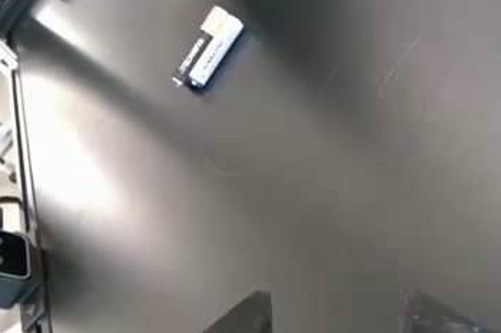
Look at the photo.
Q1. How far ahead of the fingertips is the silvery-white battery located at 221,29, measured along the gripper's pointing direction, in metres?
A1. 0.190 metres

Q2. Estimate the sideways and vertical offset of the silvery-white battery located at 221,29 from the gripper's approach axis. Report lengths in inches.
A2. left: 1.8 inches, up: 2.8 inches

